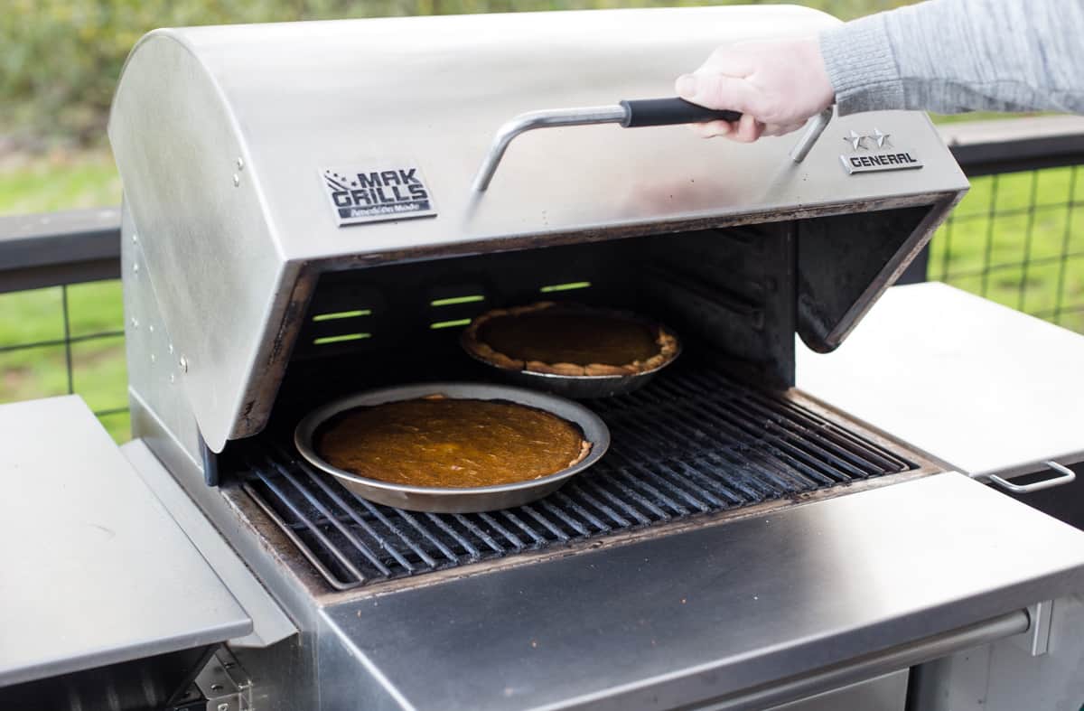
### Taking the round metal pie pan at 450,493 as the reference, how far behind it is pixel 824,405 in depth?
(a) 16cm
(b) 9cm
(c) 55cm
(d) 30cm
(d) 30cm

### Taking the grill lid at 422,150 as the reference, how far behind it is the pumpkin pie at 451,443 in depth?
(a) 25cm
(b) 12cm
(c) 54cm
(a) 25cm

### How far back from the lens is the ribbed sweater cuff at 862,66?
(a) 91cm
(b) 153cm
(b) 153cm

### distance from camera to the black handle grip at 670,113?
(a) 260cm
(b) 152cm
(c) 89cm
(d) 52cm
(b) 152cm

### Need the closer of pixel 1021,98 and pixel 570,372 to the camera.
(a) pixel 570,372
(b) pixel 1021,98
(b) pixel 1021,98

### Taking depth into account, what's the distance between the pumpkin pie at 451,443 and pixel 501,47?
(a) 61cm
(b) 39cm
(b) 39cm

